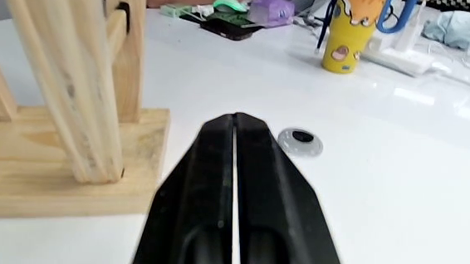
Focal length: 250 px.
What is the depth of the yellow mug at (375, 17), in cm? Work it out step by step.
Real span: about 13.5 cm
Edges: (334, 8), (405, 25)
Span in pixels = sqrt((405 - 334)^2 + (25 - 8)^2) = 73 px
Depth = focal length * real span / span in pixels = 250 * 13.5 / 73 = 46.2 cm
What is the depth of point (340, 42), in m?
0.50
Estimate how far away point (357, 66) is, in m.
0.57
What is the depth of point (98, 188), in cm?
21.0
